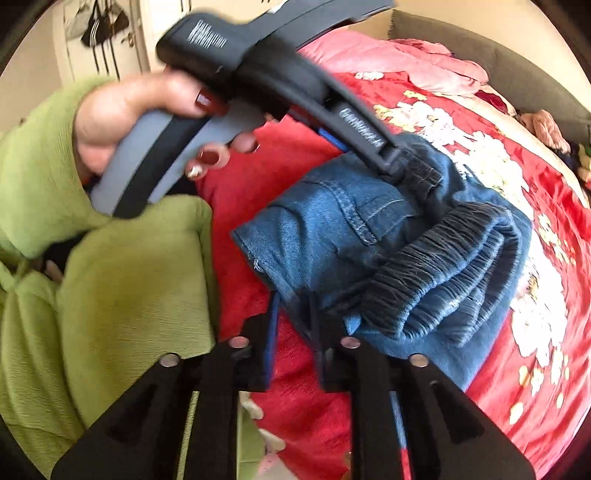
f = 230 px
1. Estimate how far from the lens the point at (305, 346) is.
13.0 cm
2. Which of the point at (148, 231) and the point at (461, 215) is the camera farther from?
The point at (148, 231)
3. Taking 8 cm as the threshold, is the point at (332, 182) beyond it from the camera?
Yep
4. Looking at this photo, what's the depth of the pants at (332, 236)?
12.8 cm
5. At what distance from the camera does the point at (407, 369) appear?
6.2 cm
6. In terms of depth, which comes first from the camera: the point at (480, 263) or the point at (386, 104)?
The point at (480, 263)
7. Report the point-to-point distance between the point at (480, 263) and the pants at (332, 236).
9.0 cm
